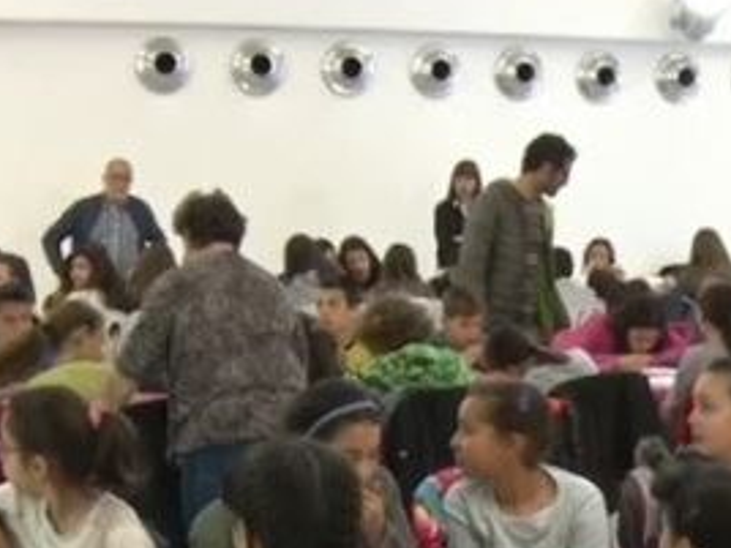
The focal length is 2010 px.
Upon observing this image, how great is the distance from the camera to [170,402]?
17.2 ft

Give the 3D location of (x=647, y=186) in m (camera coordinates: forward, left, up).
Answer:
(12.90, -1.82, 0.56)

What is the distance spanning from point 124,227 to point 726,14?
4641mm

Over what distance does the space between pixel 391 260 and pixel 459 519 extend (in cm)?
461

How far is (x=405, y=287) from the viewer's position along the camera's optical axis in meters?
7.82

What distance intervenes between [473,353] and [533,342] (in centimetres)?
25

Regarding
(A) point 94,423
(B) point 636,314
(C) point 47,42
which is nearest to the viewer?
(A) point 94,423

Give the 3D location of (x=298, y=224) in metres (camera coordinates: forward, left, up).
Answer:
(11.98, 0.39, 0.29)

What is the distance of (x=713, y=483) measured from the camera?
2785mm

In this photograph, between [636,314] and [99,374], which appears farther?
[636,314]

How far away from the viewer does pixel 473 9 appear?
12.1 meters

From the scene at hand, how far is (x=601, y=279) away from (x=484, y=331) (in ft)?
9.37

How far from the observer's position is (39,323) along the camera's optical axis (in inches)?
232

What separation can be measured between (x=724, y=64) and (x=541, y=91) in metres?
1.40

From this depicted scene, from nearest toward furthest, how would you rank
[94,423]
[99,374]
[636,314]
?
[94,423] < [99,374] < [636,314]

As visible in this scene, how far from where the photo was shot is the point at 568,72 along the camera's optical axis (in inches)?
497

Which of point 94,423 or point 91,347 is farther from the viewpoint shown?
point 91,347

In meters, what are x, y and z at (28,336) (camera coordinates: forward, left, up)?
(5.61, 0.93, -0.17)

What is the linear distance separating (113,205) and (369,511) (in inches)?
257

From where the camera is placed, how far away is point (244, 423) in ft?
16.8

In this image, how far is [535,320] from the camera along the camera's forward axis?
6.79 meters

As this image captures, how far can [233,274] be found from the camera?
205 inches

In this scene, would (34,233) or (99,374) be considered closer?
(99,374)
